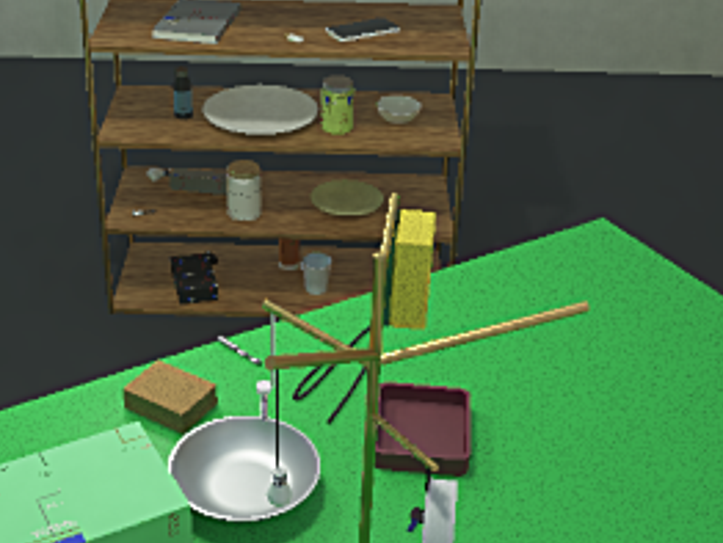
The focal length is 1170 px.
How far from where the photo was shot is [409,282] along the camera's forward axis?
1.038 meters

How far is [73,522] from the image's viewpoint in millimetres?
1202

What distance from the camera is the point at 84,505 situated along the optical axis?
48.14 inches

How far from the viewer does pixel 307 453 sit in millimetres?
1358

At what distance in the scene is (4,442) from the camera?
138.9 centimetres

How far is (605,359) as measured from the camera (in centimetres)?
158.0

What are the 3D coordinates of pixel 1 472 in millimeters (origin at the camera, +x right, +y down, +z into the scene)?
(-394, 222, 1259)

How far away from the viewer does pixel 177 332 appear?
9.059ft

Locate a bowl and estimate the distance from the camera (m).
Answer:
(241,467), 1.366 m

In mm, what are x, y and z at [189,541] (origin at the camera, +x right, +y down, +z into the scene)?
(-188, 295, 1258)

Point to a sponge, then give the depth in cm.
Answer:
(409,271), 103.2 cm

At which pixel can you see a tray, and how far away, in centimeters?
(429, 425), 144.5 centimeters

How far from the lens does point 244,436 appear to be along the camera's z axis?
139.2 cm
